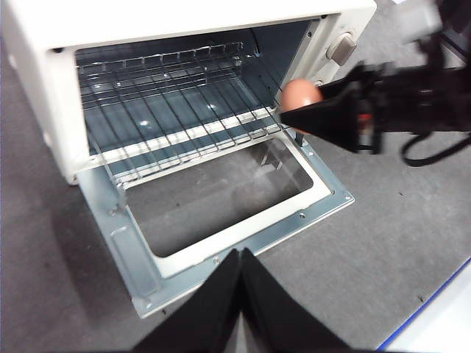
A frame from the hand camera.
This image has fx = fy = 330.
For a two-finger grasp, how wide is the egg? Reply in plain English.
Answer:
3.9 cm or so.
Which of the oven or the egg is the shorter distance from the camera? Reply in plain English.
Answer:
The egg, I think.
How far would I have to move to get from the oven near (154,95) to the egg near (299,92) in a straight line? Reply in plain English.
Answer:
I'd say 22.2 cm.
